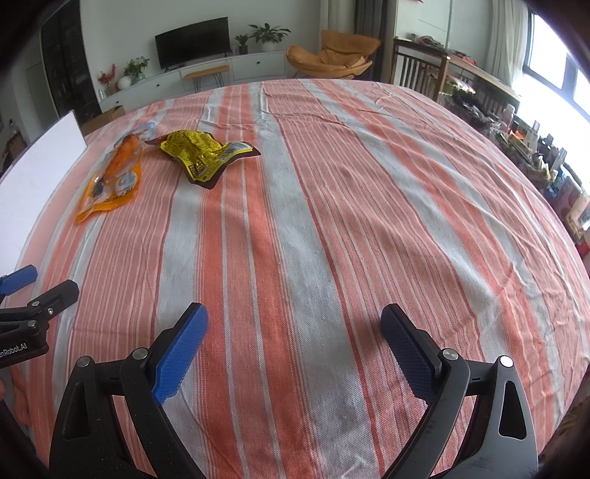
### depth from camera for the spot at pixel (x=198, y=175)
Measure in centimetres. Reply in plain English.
The spot at pixel (x=198, y=175) has a depth from the camera of 17.7 cm.

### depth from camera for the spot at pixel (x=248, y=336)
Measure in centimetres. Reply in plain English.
The spot at pixel (x=248, y=336) has a depth from the camera of 10.6 cm.

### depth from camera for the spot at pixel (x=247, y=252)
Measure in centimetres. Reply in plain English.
The spot at pixel (x=247, y=252) has a depth from the camera of 13.7 cm.

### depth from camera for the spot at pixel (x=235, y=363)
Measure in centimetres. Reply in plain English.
The spot at pixel (x=235, y=363) has a depth from the camera of 9.7 cm.

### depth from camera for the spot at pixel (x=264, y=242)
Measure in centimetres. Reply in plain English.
The spot at pixel (x=264, y=242) has a depth from the camera of 14.1 cm.

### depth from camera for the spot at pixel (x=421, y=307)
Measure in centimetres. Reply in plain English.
The spot at pixel (x=421, y=307) has a depth from the camera of 11.2 cm.

